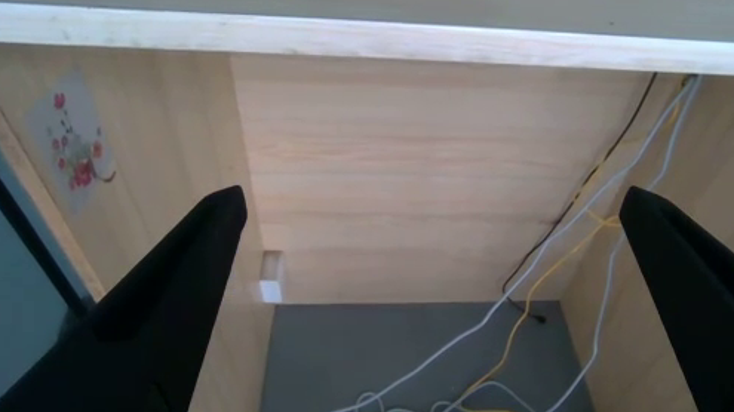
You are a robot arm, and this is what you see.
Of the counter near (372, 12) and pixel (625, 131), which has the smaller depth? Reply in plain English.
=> In the depth comparison of the counter near (372, 12) and pixel (625, 131), the closer one is the counter near (372, 12).
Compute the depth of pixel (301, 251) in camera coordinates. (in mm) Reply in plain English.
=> Measured from the camera, pixel (301, 251) is 1097 mm away.
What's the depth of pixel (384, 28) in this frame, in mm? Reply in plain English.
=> As far as I can tell, pixel (384, 28) is 229 mm from the camera.
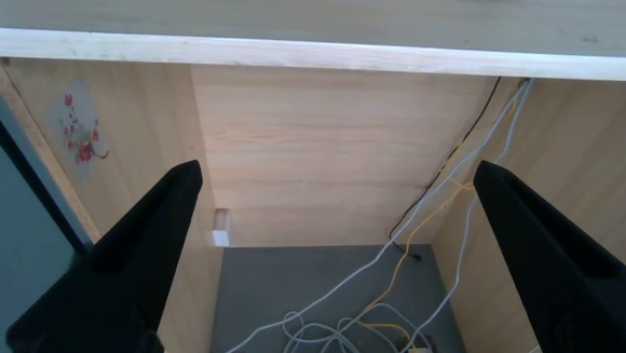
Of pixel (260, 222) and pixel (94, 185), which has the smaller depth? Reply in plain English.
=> In the depth comparison of pixel (260, 222) and pixel (94, 185), the closer one is pixel (94, 185).
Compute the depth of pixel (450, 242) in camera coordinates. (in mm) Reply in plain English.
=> Measured from the camera, pixel (450, 242) is 1160 mm away.
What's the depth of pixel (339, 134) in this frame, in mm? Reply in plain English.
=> As far as I can tell, pixel (339, 134) is 922 mm from the camera.
